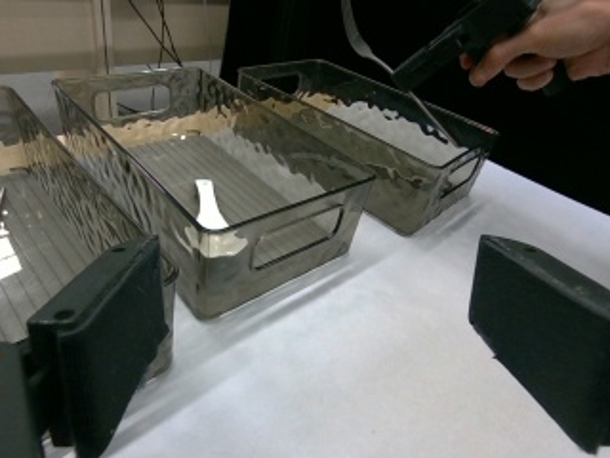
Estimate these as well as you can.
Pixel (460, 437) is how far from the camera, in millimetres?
243 millimetres or so.
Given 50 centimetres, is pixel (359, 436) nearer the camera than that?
yes
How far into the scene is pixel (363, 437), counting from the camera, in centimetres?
It's about 23.0 centimetres away.
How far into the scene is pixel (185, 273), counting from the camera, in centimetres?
Around 26.1 centimetres.
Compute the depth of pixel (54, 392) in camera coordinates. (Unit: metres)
That's 0.064 metres.
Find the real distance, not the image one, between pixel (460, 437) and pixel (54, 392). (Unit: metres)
Close to 0.241 metres.
